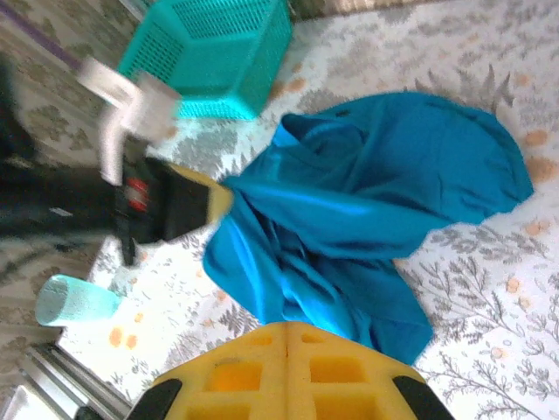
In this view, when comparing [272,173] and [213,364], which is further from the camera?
[272,173]

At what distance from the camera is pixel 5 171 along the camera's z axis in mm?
211

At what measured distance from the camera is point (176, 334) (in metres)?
0.507

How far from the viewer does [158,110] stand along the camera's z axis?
232mm

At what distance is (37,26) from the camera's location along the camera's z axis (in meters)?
0.590

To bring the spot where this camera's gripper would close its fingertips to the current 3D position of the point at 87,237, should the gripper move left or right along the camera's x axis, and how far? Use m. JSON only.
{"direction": "left", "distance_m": 0.139}

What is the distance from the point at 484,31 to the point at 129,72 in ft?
2.061

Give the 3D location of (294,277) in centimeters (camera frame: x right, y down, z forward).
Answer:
(1.2, 6.6, 33.2)

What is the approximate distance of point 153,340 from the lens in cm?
52.4

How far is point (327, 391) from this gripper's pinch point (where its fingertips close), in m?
0.035

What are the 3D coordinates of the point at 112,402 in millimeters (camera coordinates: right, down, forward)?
(-261, 296, 518)

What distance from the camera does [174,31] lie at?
0.745 metres

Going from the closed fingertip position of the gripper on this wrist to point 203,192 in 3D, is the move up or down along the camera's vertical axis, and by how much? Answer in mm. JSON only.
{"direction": "up", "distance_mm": 50}

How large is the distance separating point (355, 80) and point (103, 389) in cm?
62.6

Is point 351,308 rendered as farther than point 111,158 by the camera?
Yes

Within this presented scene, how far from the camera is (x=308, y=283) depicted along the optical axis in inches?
13.13

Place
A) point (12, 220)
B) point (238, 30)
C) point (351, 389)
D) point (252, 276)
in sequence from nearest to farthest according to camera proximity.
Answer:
1. point (351, 389)
2. point (12, 220)
3. point (252, 276)
4. point (238, 30)

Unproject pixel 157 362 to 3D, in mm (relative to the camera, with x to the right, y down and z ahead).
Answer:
(-186, 228, 505)

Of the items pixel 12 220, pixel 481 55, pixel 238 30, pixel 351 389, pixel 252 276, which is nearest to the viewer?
pixel 351 389

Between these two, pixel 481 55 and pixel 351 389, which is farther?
pixel 481 55

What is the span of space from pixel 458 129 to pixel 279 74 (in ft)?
1.110

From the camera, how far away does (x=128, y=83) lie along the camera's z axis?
0.221 metres

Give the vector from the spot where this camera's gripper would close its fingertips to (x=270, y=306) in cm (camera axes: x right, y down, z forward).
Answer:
(-1.3, 6.1, 24.7)

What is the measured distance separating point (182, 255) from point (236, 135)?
0.227 meters

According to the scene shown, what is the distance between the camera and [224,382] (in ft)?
0.239

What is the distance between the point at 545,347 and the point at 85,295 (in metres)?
0.597

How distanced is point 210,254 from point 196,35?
56.9 cm
